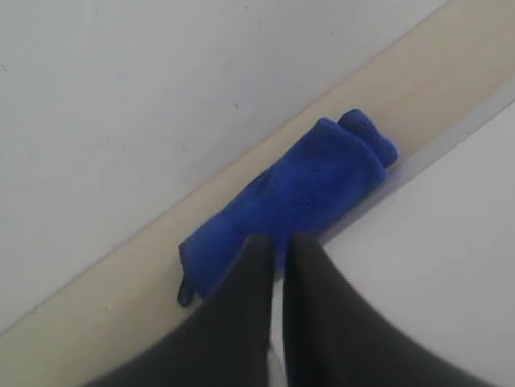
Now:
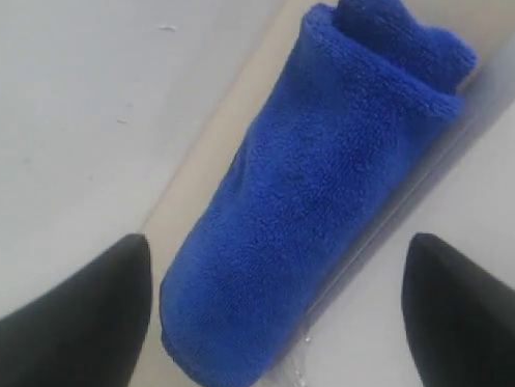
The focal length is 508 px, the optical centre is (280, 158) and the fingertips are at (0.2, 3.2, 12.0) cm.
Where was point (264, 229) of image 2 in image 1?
[280, 207]
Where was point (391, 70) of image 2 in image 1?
[366, 146]
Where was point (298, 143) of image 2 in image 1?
[309, 171]
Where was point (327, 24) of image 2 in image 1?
[335, 123]
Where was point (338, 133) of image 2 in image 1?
[334, 168]
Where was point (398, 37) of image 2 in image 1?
[369, 135]
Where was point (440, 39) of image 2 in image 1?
[386, 142]
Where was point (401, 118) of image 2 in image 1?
[365, 168]
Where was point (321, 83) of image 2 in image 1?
[328, 147]
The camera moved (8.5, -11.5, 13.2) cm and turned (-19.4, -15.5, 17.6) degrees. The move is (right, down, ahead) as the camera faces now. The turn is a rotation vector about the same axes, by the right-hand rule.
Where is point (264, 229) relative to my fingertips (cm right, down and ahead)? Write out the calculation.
In image 1: (280, 207)
Lens distortion: small
Without the rotation = (280, 207) rotated by (19.4, 15.5, -17.6) degrees = (410, 8)
Shift in y = 8 - 229 = -221 px
Pixels from centre = 8 - 158 = -150 px
Depth = (focal length * move down - pixels from centre * move ahead) / shift = (508 * (-11.5) - (-150) * 13.2) / (-221) = (-5842 - (-1980)) / (-221) = -3862 / (-221) = 17.5 cm
Right of the camera = (x - centre x) * depth / focal length = (264 - 280) * 17.5 / 508 = -0.6 cm
Down from the camera = (y - centre y) * depth / focal length = (229 - 158) * 17.5 / 508 = 2.4 cm
From the fingertips = (right, down, depth) - fingertips = (-0.6, 2.4, 17.5) - (0.2, 3.2, 12.0) = (-0.8, -0.8, 5.5) cm
Would the fingertips close on that exact spot? no
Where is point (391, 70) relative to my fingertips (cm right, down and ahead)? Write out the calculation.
In image 1: (366, 146)
Lens distortion: small
Without the rotation = (366, 146) rotated by (19.4, 15.5, -17.6) degrees = (492, -97)
Shift in y = -97 - 70 = -167 px
Pixels from centre = -97 - 158 = -255 px
Depth = (focal length * move down - pixels from centre * move ahead) / shift = (508 * (-11.5) - (-255) * 13.2) / (-167) = (-5842 - (-3366)) / (-167) = -2476 / (-167) = 14.8 cm
Right of the camera = (x - centre x) * depth / focal length = (391 - 280) * 14.8 / 508 = 3.2 cm
Down from the camera = (y - centre y) * depth / focal length = (70 - 158) * 14.8 / 508 = -2.6 cm
From the fingertips = (right, down, depth) - fingertips = (3.2, -2.6, 14.8) - (0.2, 3.2, 12.0) = (3.0, -5.8, 2.8) cm
Would the fingertips close on that exact spot? no
